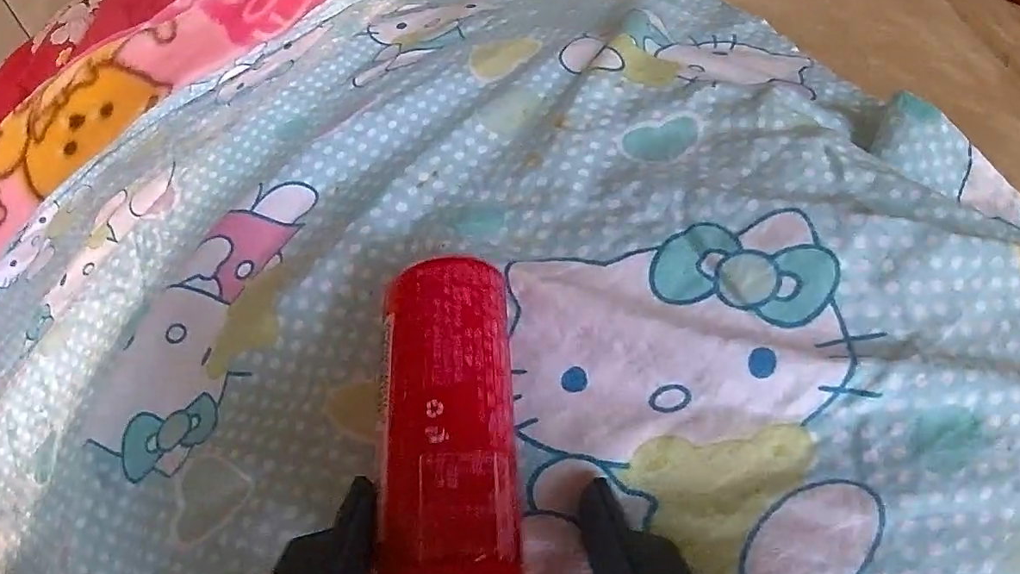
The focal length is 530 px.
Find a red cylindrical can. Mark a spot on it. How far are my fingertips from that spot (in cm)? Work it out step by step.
Where the fingertips would meet: pixel (485, 508), depth ≈ 12.9 cm
Red cylindrical can: pixel (450, 460), depth ≈ 10.6 cm
Ahead = object depth - fingertip depth = 10.6 - 12.9 = -2.3 cm
Right of the fingertips ≈ -0.7 cm
Down from the fingertips ≈ -1.7 cm
Total distance = sqrt(ahead^2 + right^2 + down^2) = sqrt((-2.3)^2 + (-0.7)^2 + (-1.7)^2) = 2.9 cm
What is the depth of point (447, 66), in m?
0.218
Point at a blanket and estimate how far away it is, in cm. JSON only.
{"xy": [786, 400], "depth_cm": 10.4}
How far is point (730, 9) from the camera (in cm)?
22.8
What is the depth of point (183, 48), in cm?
31.5
